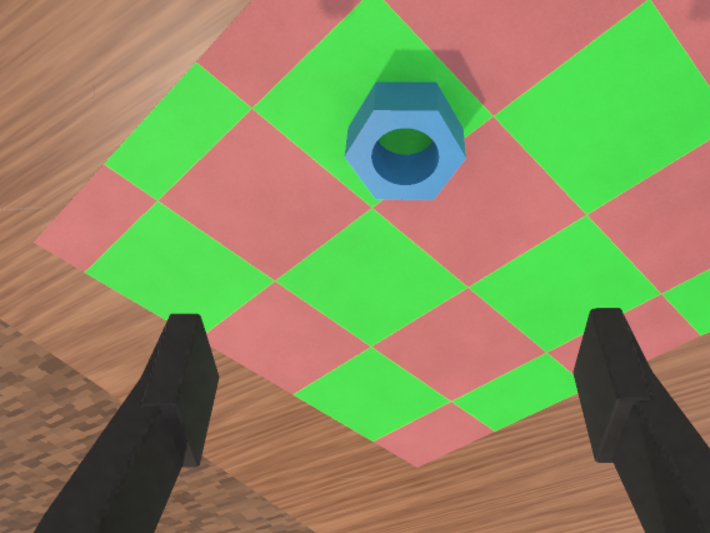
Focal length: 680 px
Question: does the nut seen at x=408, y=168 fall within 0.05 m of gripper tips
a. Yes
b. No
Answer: b

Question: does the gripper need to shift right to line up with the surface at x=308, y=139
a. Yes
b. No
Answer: b

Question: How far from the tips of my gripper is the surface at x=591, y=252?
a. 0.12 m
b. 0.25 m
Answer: a

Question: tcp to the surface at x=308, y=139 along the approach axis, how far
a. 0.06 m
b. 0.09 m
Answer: b

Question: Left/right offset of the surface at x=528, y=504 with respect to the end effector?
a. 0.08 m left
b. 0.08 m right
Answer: b

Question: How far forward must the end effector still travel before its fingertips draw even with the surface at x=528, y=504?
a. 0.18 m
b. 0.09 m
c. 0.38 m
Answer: b

